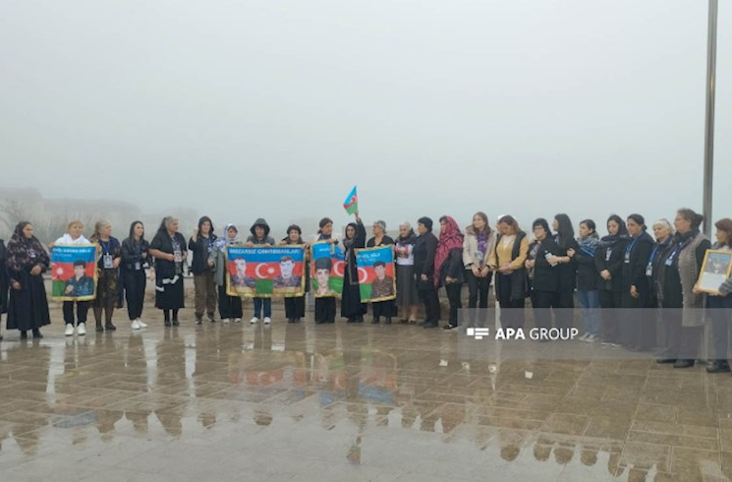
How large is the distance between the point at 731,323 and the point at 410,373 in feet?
11.3

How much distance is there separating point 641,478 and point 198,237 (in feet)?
28.3

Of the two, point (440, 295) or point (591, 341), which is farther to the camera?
point (440, 295)

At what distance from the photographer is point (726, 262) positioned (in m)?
6.89

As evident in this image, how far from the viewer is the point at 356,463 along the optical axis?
4.18 m

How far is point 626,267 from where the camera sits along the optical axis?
8434 millimetres

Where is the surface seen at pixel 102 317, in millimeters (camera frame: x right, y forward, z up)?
(-4847, 11984, -1402)

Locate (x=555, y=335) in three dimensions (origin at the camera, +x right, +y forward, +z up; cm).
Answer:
(275, 945, -138)

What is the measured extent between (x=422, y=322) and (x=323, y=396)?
5.15 m

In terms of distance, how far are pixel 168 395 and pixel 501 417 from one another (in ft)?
9.96

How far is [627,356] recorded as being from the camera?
25.9 ft

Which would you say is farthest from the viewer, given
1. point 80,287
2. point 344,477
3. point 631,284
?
point 80,287

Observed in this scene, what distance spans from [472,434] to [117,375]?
410 cm

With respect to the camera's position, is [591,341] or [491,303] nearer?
[591,341]

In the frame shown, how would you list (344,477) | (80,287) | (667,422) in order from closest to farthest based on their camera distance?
(344,477) < (667,422) < (80,287)

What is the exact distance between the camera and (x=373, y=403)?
5.71m

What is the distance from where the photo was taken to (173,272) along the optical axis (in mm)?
10782

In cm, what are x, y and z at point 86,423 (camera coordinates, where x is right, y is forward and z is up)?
(-222, 518, -145)

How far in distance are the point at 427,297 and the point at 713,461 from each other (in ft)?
21.5

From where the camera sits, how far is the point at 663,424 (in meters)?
5.01

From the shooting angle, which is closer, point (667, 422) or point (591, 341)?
point (667, 422)

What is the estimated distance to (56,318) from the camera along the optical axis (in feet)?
40.9

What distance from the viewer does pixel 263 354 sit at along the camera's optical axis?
8215mm
